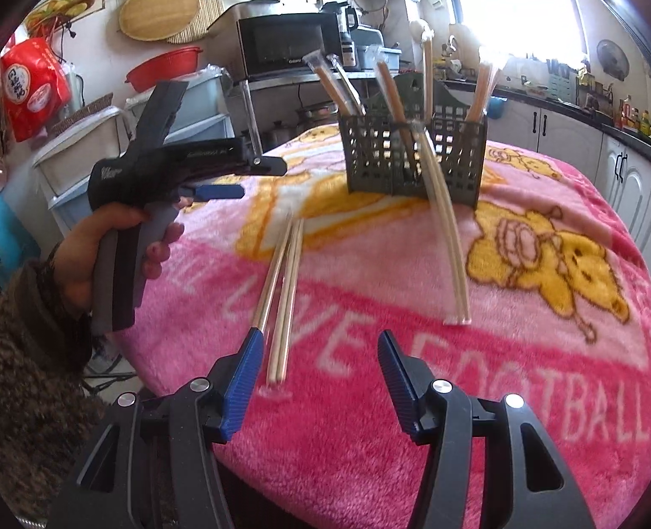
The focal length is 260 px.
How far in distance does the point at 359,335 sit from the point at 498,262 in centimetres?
14.9

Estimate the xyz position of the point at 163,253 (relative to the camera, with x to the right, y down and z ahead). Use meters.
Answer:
(-0.129, -0.009, 0.180)

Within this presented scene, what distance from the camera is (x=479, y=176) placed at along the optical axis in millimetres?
254

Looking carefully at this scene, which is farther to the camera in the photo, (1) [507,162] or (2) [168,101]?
(1) [507,162]

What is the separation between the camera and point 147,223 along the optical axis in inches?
6.56

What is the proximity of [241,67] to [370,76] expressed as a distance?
0.686m

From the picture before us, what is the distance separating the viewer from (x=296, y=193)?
1.201 feet

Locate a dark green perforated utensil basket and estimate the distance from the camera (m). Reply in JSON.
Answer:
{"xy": [412, 157], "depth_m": 0.283}

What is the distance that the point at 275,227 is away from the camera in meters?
0.298

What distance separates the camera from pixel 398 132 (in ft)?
0.873

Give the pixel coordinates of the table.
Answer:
(535,374)

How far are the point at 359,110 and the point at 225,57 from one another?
867 millimetres

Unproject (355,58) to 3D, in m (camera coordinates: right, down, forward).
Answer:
(0.156, -1.033, 0.997)

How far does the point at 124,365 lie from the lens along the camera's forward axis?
72.3 cm

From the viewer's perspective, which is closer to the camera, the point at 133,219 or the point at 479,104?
the point at 133,219

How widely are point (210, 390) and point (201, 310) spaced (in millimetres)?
151

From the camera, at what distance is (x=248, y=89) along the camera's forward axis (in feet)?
2.387

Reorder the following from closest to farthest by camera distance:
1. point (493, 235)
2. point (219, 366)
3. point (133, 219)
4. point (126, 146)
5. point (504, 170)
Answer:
point (219, 366), point (133, 219), point (493, 235), point (504, 170), point (126, 146)

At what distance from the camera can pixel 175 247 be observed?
1.000 ft
